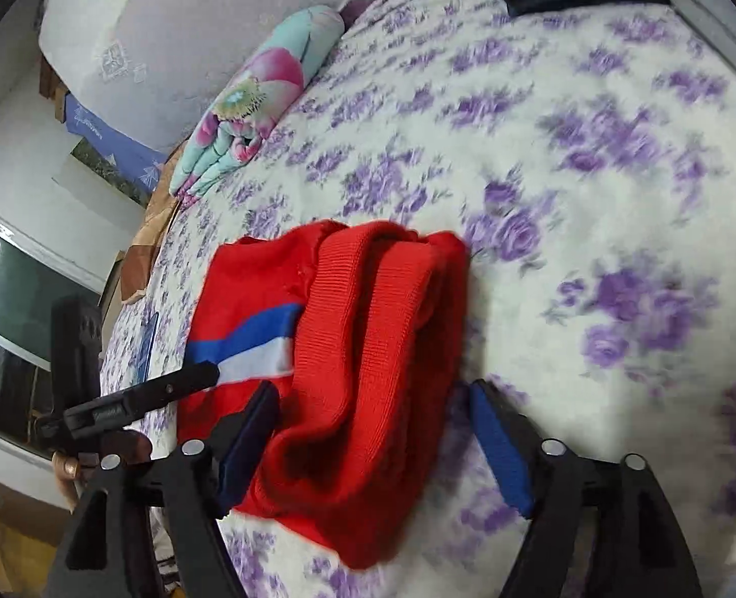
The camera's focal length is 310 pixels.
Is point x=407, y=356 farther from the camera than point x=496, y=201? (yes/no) no
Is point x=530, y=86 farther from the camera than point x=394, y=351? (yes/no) yes
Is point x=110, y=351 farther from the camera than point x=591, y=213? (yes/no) yes
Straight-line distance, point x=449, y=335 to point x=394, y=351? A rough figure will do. 25 millimetres
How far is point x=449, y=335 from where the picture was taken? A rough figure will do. 116 millimetres
